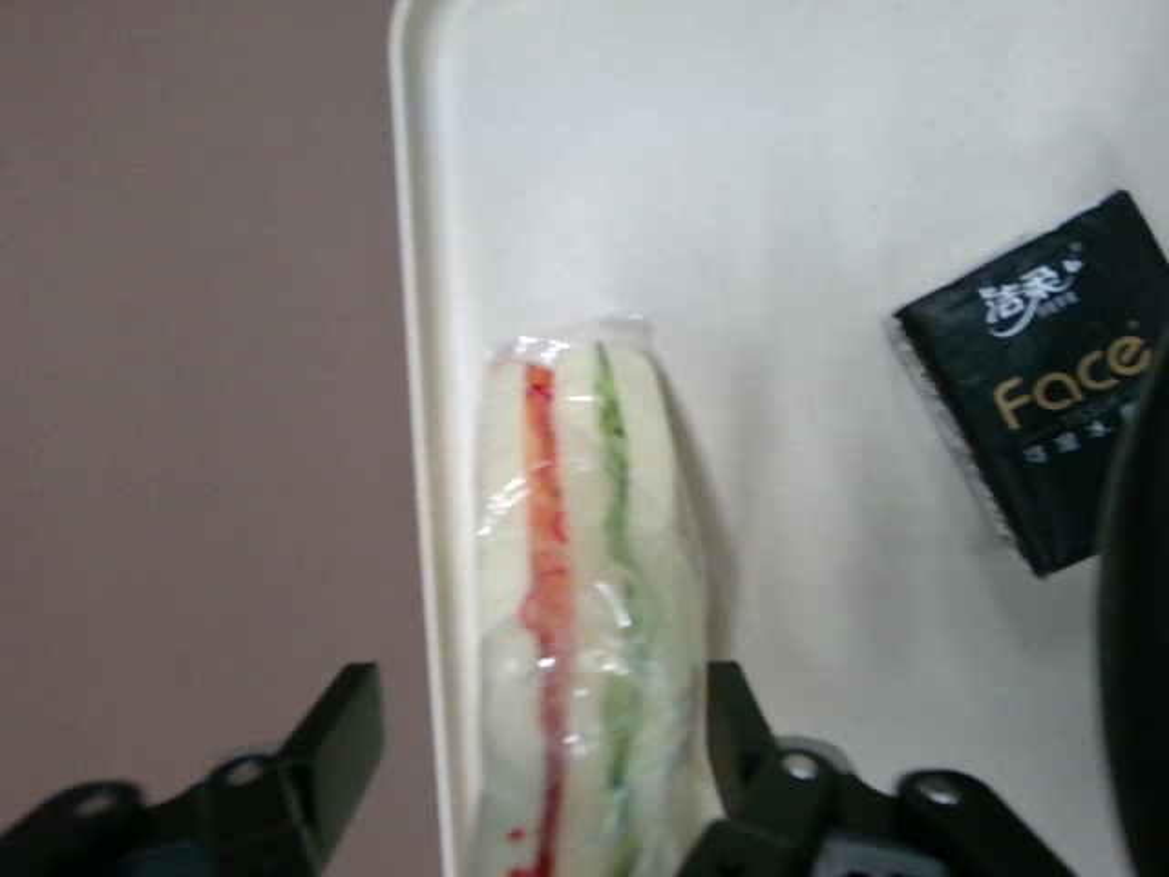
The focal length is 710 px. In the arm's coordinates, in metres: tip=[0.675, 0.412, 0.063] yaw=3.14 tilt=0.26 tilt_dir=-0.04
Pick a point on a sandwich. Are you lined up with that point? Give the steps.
Sandwich: at (585, 623)
Where the gripper would land: (548, 681)
Error right in the image ≈ 0.007 m
Error up in the image ≈ 0.012 m
Image right, in the arm's axes = (cos(yaw), sin(yaw)) = (cos(3.14), sin(3.14)) = (-1.000, 0.002)
Image up, in the arm's axes = (-sin(yaw), cos(yaw)) = (-0.002, -1.000)
Move = error right * image right + error up * image up = 0.007 * (-1.000, 0.002) + 0.012 * (-0.002, -1.000) = (-0.007, -0.012) m
Target = tip + move = (0.675, 0.412) + (-0.007, -0.012) = (0.668, 0.400) m
Length of the move = sqrt((-0.007)^2 + (-0.012)^2) = 0.014 m
Lined up (within 0.02 m)? 0.014 < 0.02, so yes
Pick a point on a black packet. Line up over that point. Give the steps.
Black packet: at (1045, 404)
Where the gripper would land: (548, 681)
Error right in the image ≈ 0.106 m
Error up in the image ≈ 0.058 m
Image right, in the arm's axes = (cos(yaw), sin(yaw)) = (cos(3.14), sin(3.14)) = (-1.000, 0.002)
Image up, in the arm's axes = (-sin(yaw), cos(yaw)) = (-0.002, -1.000)
Move = error right * image right + error up * image up = 0.106 * (-1.000, 0.002) + 0.058 * (-0.002, -1.000) = (-0.106, -0.058) m
Target = tip + move = (0.675, 0.412) + (-0.106, -0.058) = (0.569, 0.354) m
Length of the move = sqrt((-0.106)^2 + (-0.058)^2) = 0.121 m
Lined up before moving (within 0.02 m)? 0.121 >= 0.02, so no
